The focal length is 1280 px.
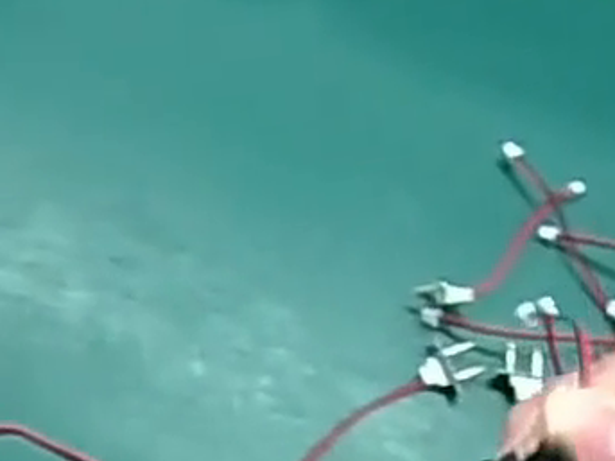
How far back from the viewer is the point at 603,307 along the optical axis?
350 mm

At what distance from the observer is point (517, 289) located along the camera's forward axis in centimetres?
35.7

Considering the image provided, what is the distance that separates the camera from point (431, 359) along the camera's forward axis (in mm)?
335

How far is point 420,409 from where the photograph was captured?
0.336 m

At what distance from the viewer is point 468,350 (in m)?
0.338
